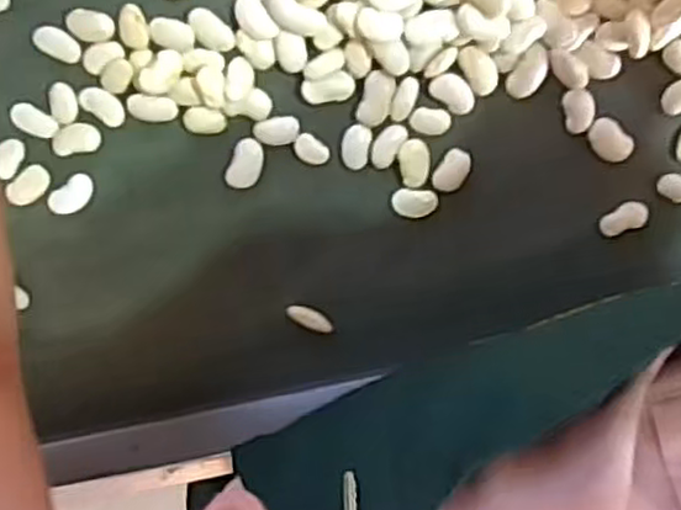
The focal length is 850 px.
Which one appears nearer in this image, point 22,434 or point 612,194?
point 22,434

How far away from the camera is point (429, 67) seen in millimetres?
366

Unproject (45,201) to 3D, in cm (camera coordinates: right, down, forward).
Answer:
(-13.6, -2.5, 38.0)

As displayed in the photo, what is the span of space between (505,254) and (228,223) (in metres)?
0.129

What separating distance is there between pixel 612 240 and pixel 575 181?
3.5 cm

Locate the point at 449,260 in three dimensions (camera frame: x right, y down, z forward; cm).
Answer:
(5.0, 0.3, 40.0)

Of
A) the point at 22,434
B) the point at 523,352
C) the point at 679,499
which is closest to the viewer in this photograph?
the point at 679,499

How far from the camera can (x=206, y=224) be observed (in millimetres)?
389

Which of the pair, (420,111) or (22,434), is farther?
(420,111)

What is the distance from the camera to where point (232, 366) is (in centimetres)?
40.6

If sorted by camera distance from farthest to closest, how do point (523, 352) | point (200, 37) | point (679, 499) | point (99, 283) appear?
1. point (99, 283)
2. point (200, 37)
3. point (523, 352)
4. point (679, 499)

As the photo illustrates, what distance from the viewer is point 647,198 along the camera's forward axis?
1.314 feet

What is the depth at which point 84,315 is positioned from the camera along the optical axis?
0.393 meters

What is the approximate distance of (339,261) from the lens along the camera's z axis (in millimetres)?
399

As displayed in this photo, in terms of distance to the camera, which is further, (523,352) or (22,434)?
(22,434)

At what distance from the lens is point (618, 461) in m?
0.198

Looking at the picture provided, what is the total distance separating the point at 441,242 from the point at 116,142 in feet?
0.508

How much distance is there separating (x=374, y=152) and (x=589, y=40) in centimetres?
10.1

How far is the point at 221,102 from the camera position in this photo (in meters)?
0.361

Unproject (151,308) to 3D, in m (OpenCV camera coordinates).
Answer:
(-0.090, 0.025, 0.396)

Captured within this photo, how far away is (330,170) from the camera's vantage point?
38.4cm

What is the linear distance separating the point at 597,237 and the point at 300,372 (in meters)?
0.153

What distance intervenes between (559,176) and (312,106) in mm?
116
